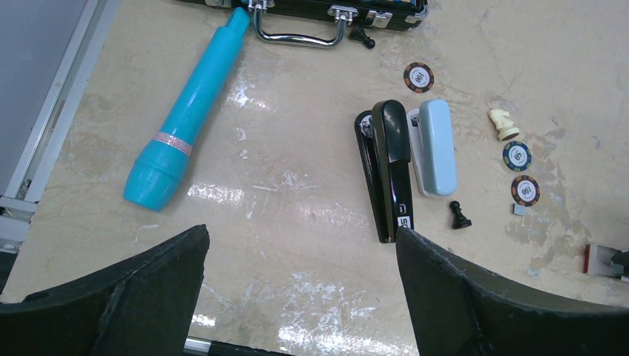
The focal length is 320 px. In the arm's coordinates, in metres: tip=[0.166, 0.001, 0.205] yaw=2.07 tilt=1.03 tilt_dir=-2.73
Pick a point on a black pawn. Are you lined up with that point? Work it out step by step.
Black pawn: pixel (461, 222)
Going straight down, the gripper lands at: (280, 235)
Offset right in the picture ≈ 0.204 m
Offset up in the picture ≈ 0.015 m
Picture right, in the arm's axes = (cos(yaw), sin(yaw)) = (cos(2.07), sin(2.07)) = (-0.479, 0.878)
Picture up, in the arm's axes = (-sin(yaw), cos(yaw)) = (-0.878, -0.479)
Move = offset right * picture right + offset up * picture up = 0.204 * (-0.479, 0.878) + 0.015 * (-0.878, -0.479) = (-0.111, 0.172) m
New position = tip + move = (0.166, 0.001) + (-0.111, 0.172) = (0.055, 0.173) m
Distance to move = sqrt((-0.111)^2 + 0.172^2) = 0.205 m
Lined up (within 0.02 m)? 0.205 >= 0.02, so no
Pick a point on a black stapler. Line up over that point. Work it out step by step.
Black stapler: pixel (380, 126)
Going straight down, the gripper lands at: (280, 235)
Offset right in the picture ≈ 0.090 m
Offset up in the picture ≈ 0.105 m
Picture right, in the arm's axes = (cos(yaw), sin(yaw)) = (cos(2.07), sin(2.07)) = (-0.479, 0.878)
Picture up, in the arm's axes = (-sin(yaw), cos(yaw)) = (-0.878, -0.479)
Move = offset right * picture right + offset up * picture up = 0.090 * (-0.479, 0.878) + 0.105 * (-0.878, -0.479) = (-0.135, 0.029) m
New position = tip + move = (0.166, 0.001) + (-0.135, 0.029) = (0.031, 0.030) m
Distance to move = sqrt((-0.135)^2 + 0.029^2) = 0.138 m
Lined up before moving (within 0.02 m)? 0.138 >= 0.02, so no
